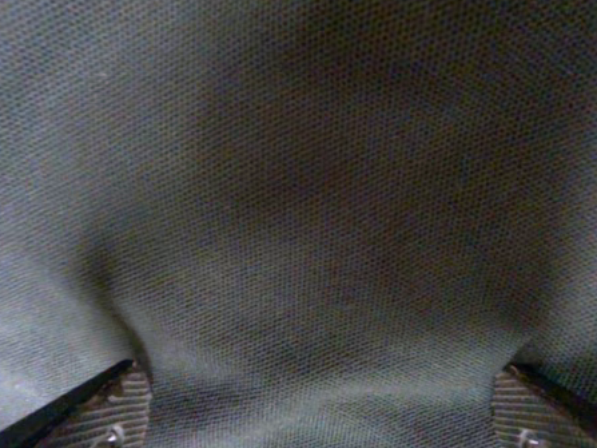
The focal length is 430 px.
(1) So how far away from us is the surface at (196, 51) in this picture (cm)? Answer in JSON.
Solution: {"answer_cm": 7.8}
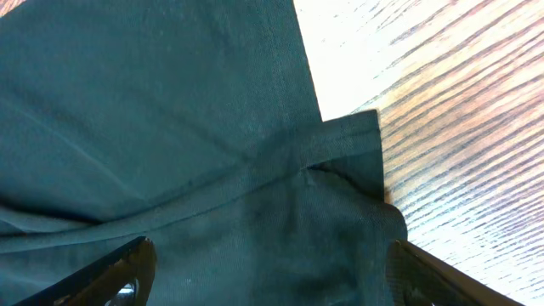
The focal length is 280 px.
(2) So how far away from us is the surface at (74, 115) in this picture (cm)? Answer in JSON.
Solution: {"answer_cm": 21.2}
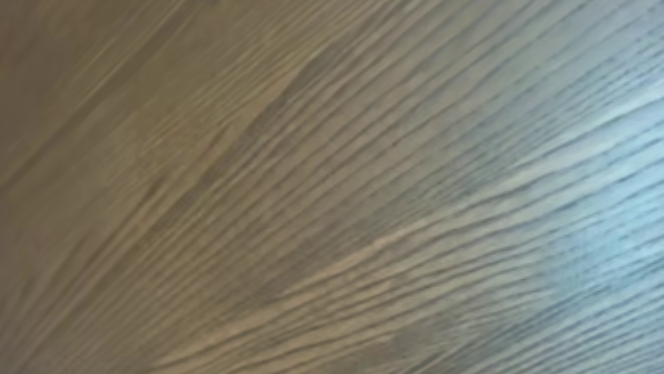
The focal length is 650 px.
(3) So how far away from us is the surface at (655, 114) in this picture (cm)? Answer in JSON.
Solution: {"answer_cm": 29.1}
